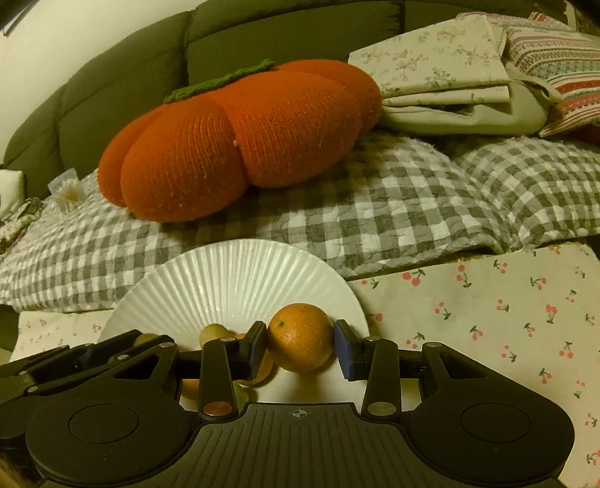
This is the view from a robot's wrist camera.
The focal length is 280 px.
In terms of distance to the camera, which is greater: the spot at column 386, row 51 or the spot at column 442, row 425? the spot at column 386, row 51
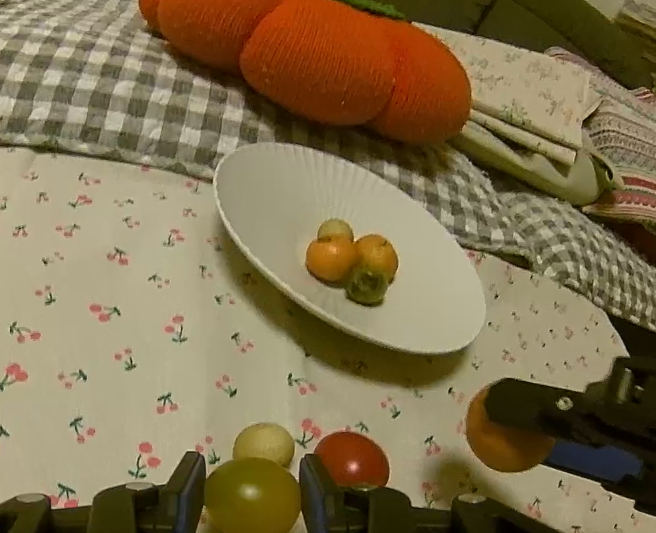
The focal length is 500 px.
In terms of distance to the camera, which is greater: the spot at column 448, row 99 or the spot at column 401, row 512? the spot at column 448, row 99
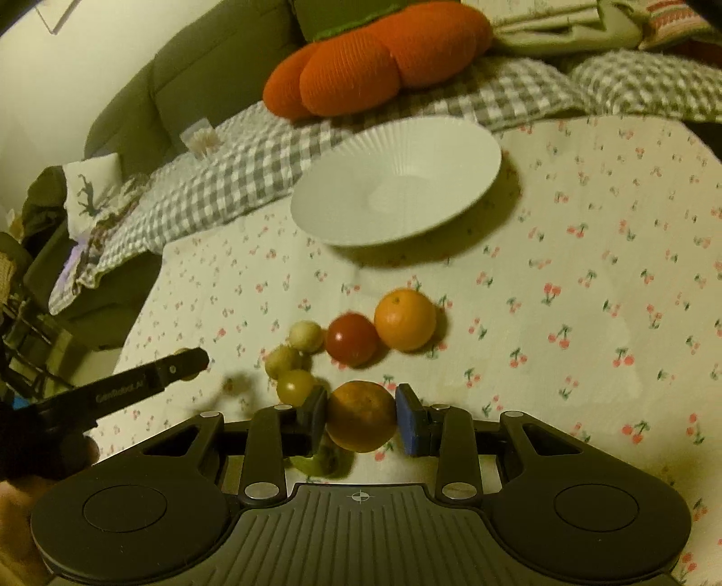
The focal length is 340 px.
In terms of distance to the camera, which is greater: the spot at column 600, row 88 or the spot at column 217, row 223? the spot at column 217, row 223
